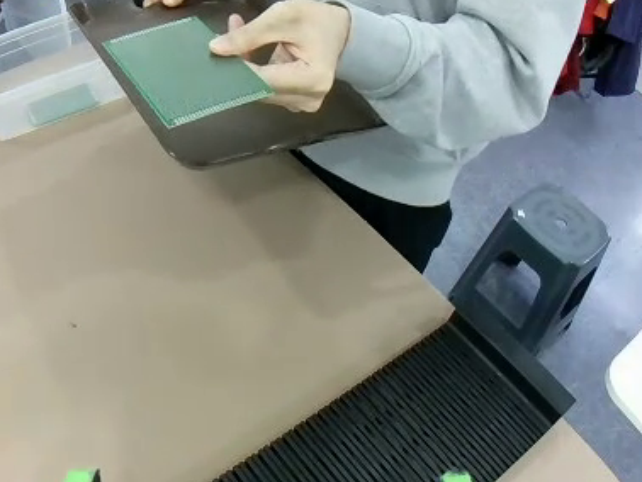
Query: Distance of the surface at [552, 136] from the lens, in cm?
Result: 259 centimeters
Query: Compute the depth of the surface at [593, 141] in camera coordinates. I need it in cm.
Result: 260 centimeters
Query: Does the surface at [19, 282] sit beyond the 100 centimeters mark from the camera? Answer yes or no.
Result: No
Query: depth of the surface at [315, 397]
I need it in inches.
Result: 26 inches
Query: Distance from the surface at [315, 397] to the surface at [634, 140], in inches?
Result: 103 inches
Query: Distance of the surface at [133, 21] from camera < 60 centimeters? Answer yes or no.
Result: No
